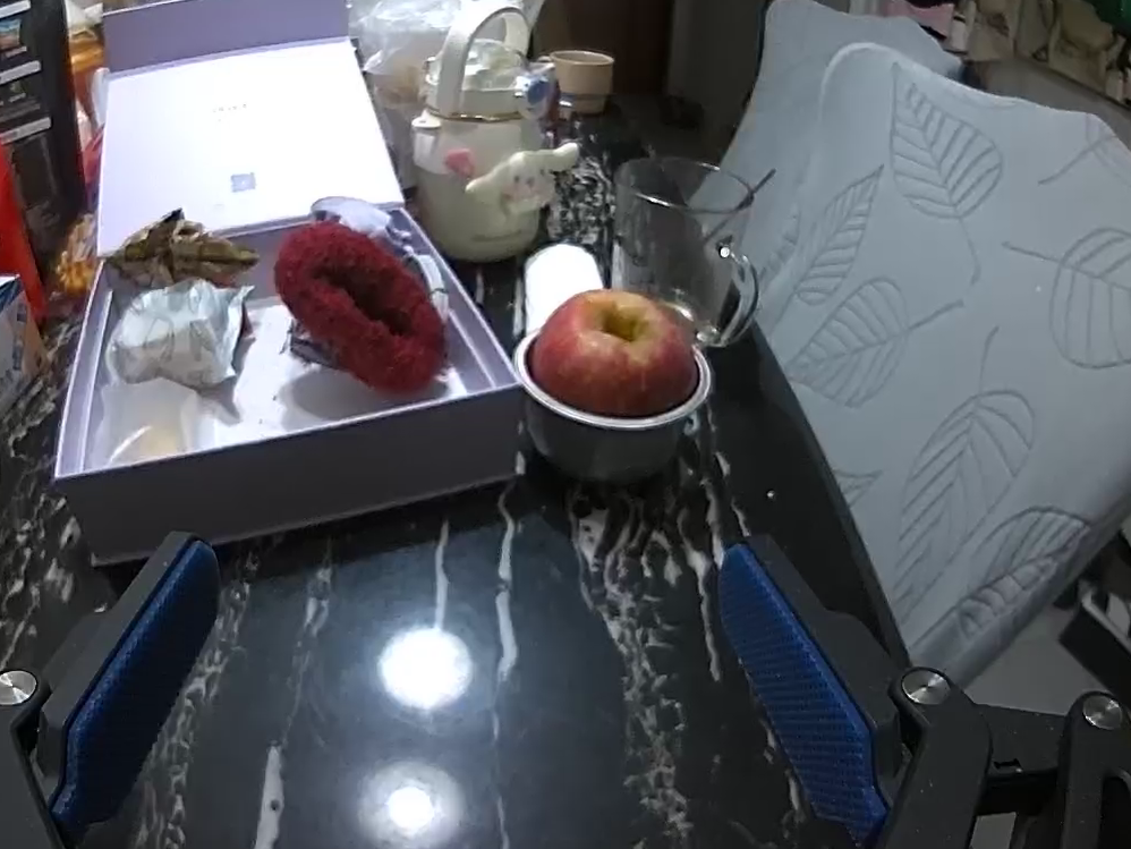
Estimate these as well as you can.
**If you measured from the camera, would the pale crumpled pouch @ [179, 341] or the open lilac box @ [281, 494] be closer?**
The open lilac box

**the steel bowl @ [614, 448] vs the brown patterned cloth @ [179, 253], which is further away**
The brown patterned cloth

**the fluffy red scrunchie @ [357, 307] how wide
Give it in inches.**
About 2.4 in

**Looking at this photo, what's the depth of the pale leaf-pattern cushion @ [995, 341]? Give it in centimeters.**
About 34.9 cm

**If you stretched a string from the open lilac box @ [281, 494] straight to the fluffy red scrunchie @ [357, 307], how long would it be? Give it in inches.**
About 4.2 in

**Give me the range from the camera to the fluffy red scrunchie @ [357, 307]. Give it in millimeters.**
About 363 mm

